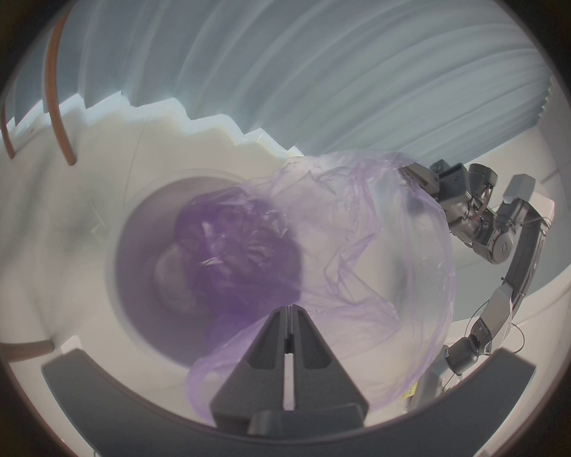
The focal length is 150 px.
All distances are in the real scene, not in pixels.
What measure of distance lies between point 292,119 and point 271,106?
0.128 metres

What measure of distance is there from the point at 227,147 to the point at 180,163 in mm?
193

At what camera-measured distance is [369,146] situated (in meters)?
0.764

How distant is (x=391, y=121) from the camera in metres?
0.583

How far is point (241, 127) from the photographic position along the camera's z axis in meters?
0.534

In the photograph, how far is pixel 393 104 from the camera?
459mm

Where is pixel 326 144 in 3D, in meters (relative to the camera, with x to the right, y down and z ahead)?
(0.203, -0.425, 0.701)

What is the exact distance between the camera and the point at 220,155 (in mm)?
469

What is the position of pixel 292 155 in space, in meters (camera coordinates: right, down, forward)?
(0.036, -0.391, 0.765)

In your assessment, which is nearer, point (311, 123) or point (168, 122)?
point (168, 122)

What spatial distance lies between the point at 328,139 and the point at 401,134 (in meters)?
0.463

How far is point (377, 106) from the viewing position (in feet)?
1.601

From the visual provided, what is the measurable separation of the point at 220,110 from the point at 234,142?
5.40 inches

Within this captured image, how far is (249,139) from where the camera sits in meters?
0.588

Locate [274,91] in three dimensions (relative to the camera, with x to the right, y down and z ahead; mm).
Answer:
(-38, -451, 400)

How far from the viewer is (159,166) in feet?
1.068

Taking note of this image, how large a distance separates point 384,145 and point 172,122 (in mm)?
1046

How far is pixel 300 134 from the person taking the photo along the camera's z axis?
61.7 cm

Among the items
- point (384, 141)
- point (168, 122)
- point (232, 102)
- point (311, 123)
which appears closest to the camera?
point (168, 122)

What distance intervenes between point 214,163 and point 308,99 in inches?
16.77

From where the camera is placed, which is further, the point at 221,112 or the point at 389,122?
the point at 389,122

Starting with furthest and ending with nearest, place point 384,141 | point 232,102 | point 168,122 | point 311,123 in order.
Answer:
point 384,141 → point 311,123 → point 232,102 → point 168,122

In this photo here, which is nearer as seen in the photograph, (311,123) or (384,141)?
(311,123)
